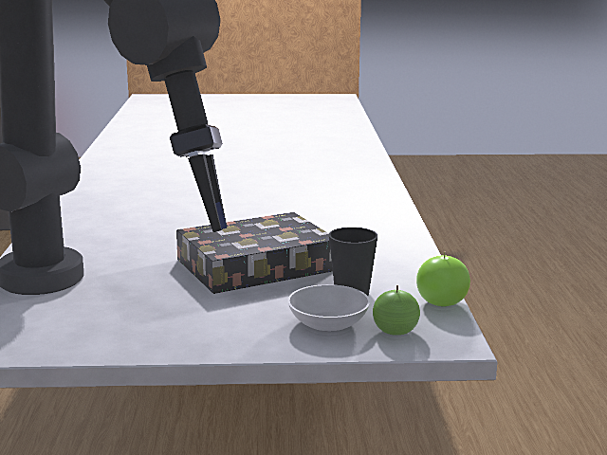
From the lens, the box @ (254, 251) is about 1.37 metres away.
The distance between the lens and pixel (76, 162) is 1.36 metres.
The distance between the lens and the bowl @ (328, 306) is 1.28 metres.
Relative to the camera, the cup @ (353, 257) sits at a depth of 1.29 metres.
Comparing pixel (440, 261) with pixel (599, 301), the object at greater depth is pixel (599, 301).
